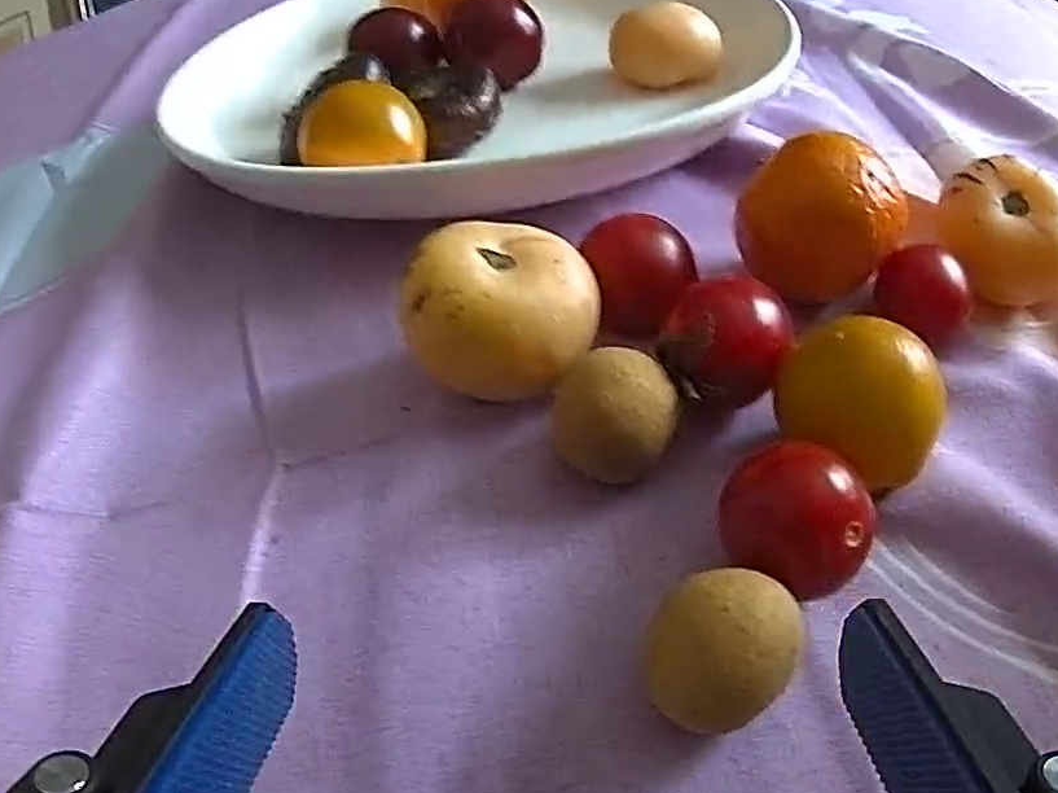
How wide is the big yellow apple-like fruit near (497, 302), for grasping purposes, in inches? Answer in JSON.
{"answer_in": 1.8}

Say which is nearer to the lens: the big yellow apple-like fruit near (497, 302) or the white plate. Answer in JSON.
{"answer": "big yellow apple-like fruit"}

Depth of the yellow tomato near (1001, 219) from the viewer, in inches? Answer in JSON.
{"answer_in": 7.7}

